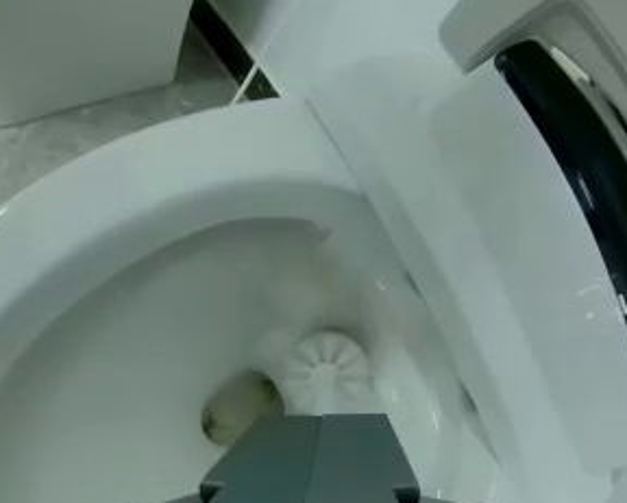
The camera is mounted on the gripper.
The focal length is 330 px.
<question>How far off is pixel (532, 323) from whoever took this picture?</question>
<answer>7.3 in</answer>
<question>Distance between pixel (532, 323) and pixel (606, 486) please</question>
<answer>6.8 in</answer>
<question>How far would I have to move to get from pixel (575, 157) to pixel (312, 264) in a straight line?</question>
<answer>9.0 in</answer>
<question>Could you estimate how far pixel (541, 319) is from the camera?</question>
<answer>7.2 in</answer>
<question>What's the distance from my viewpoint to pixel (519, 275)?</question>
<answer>7.5 in</answer>
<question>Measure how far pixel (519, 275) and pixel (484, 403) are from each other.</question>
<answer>3.6 in</answer>
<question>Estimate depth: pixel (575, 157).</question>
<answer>6.6 in</answer>
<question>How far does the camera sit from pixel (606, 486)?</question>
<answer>6.6 in</answer>
